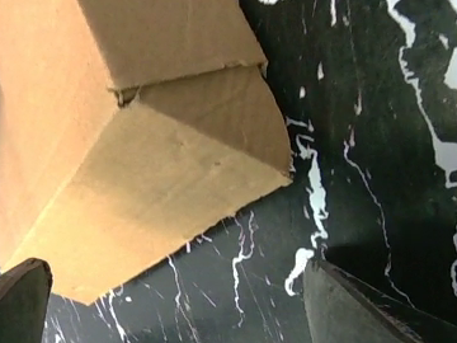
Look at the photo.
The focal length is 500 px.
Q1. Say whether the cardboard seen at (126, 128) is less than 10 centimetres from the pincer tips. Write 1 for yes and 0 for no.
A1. 1

